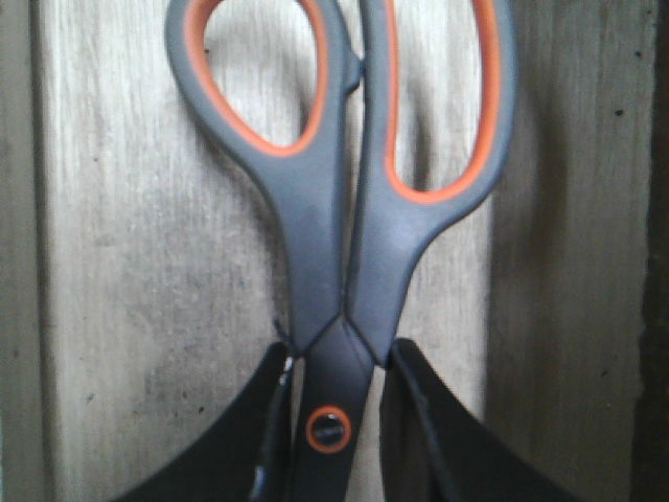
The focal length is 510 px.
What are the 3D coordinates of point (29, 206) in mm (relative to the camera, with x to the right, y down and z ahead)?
(-78, -9, 131)

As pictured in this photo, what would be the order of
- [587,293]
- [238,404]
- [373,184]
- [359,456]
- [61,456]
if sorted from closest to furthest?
[238,404] → [373,184] → [61,456] → [359,456] → [587,293]

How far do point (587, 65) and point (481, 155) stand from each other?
102mm

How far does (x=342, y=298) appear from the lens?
0.111 m

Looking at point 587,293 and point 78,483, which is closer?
point 78,483

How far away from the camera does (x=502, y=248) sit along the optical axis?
177 mm

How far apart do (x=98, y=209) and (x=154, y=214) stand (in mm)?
14

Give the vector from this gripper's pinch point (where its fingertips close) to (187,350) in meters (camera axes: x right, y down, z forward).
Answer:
(-0.043, -0.001, 0.026)

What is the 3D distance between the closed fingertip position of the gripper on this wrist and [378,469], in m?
0.063

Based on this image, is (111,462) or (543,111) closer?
(111,462)

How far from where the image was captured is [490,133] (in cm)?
11.3

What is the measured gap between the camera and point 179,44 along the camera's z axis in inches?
4.43

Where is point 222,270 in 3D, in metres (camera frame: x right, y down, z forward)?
(-0.033, 0.009, 0.146)

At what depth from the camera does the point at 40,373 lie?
0.435 ft

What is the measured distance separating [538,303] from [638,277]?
0.043 metres

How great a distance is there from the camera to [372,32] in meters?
0.113

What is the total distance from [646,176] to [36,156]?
20.1cm

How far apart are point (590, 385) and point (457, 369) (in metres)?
0.055

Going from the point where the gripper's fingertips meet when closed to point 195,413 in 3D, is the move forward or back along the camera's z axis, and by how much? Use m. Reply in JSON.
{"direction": "forward", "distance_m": 0.028}

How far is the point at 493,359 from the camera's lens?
0.177m

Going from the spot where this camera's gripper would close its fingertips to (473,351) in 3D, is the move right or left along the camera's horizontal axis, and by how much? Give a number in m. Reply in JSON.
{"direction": "right", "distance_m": 0.045}

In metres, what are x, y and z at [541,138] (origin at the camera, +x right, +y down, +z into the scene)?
(0.072, -0.036, 0.181)

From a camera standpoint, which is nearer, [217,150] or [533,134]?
[217,150]

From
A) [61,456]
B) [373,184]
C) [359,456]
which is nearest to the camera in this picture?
[373,184]

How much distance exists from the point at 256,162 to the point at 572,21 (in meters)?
0.138

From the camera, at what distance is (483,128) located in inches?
4.50

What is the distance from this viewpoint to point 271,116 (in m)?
0.151
